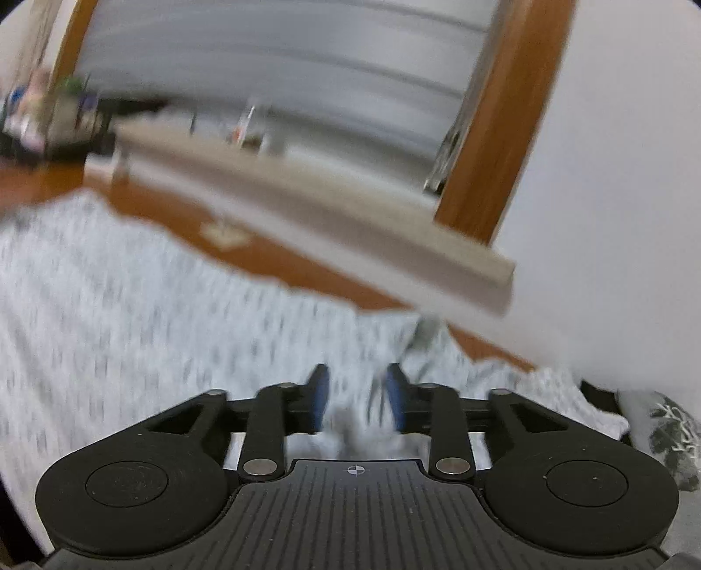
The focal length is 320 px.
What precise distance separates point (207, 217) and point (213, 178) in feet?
0.289

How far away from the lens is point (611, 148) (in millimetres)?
295

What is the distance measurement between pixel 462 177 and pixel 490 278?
5.23 inches

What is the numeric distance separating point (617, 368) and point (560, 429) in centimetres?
45.0

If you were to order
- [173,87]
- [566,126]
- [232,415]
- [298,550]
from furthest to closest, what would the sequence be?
[173,87]
[566,126]
[232,415]
[298,550]

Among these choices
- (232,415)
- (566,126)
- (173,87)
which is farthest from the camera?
(173,87)

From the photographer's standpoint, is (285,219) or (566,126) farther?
(285,219)

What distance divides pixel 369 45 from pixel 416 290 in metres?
0.391

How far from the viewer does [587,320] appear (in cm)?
36.9

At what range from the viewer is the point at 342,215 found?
17.58 inches

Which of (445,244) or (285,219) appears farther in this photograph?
(285,219)

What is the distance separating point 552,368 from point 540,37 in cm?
44.7

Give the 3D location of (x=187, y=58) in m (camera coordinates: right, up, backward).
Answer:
(-0.370, 0.510, -0.511)

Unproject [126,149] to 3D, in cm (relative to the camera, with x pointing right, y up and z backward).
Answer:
(-51.8, 32.2, -55.3)

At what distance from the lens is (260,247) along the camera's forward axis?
434 millimetres

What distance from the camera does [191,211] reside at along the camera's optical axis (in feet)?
1.517

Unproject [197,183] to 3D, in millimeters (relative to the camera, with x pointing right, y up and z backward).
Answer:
(-284, 194, -513)

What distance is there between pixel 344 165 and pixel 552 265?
0.353 meters

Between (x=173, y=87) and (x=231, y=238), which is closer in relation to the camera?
(x=231, y=238)

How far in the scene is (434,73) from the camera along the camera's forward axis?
0.402 metres

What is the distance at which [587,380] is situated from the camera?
38.8 centimetres

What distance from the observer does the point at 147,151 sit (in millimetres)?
536

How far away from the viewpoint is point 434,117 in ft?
1.398
